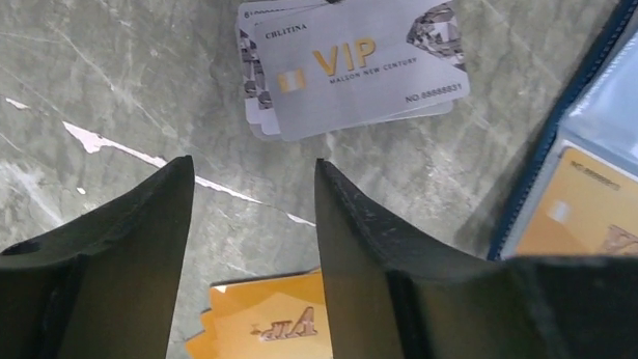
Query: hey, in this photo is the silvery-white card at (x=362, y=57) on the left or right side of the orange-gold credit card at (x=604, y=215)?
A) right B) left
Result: B)
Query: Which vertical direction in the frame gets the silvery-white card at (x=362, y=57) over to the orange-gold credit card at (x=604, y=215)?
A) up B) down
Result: B)
